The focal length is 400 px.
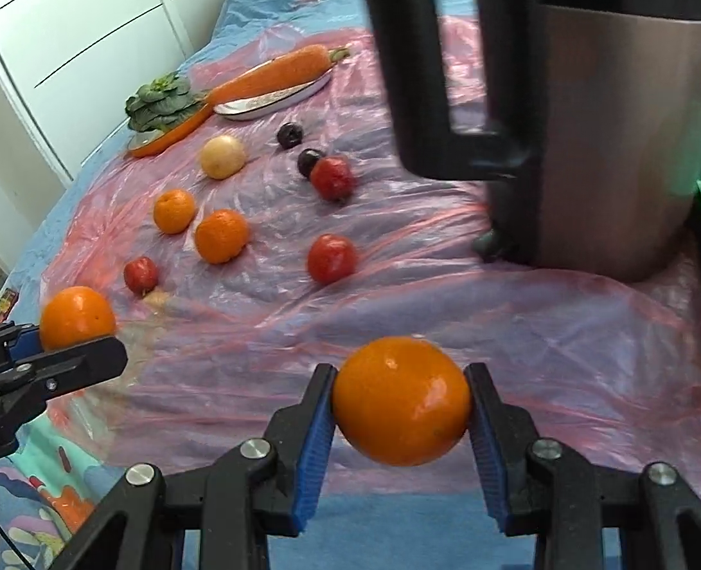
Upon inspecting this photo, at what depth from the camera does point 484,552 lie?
0.435ft

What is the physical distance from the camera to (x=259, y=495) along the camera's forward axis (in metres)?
0.072

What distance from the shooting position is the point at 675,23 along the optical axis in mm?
82

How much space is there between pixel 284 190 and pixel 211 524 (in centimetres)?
30.1

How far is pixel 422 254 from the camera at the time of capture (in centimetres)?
24.2

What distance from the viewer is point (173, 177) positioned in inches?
16.79

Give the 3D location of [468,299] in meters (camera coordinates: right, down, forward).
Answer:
(0.063, 0.008, 0.206)

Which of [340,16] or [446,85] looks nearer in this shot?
[446,85]

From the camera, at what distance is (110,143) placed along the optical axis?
660mm

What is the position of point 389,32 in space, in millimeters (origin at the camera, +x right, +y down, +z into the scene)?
(11, -84, 112)

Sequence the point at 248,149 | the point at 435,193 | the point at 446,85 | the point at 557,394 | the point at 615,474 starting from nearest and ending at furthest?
the point at 615,474 < the point at 446,85 < the point at 557,394 < the point at 435,193 < the point at 248,149

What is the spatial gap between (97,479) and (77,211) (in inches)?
16.31

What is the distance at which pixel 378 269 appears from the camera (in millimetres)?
245

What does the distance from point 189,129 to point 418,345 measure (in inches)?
21.76

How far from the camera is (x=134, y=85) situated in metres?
1.095

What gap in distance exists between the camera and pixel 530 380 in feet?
0.554

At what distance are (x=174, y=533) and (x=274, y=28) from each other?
749 mm

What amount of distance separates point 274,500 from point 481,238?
7.65 inches

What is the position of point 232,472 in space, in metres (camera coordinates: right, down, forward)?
(-0.026, 0.039, 0.074)

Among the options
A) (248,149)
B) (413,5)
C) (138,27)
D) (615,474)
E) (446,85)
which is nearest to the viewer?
(615,474)

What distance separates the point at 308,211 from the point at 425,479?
0.217 meters

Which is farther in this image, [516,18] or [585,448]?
[585,448]

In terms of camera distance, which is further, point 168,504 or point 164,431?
point 164,431
